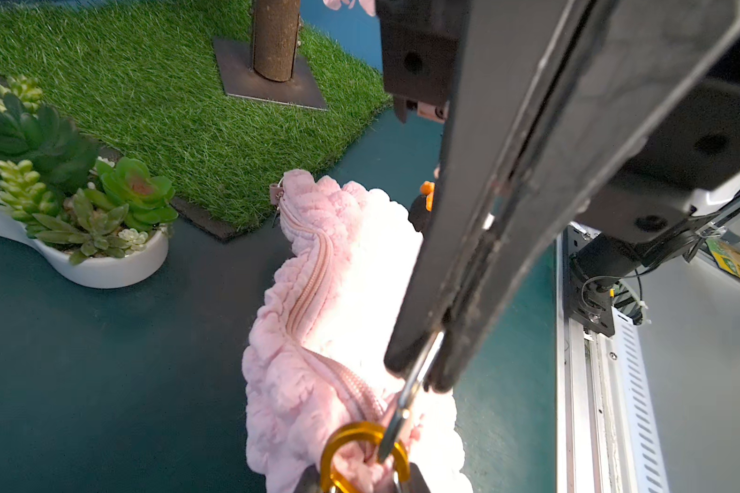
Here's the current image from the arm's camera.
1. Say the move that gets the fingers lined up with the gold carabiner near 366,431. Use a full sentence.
The gripper is lined up with the gold carabiner near 366,431 once it moves 0.0 inches right and 0.4 inches up.
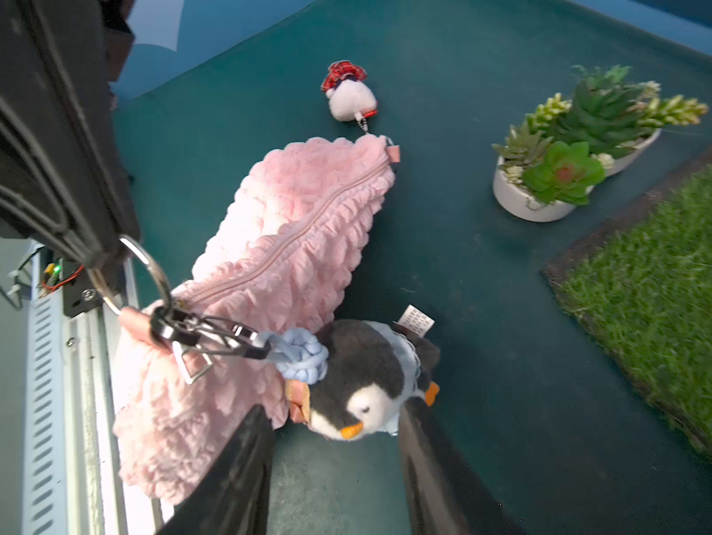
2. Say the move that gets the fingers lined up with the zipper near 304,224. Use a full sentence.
The gripper is lined up with the zipper near 304,224 once it moves 0.9 inches left and 0.1 inches up.
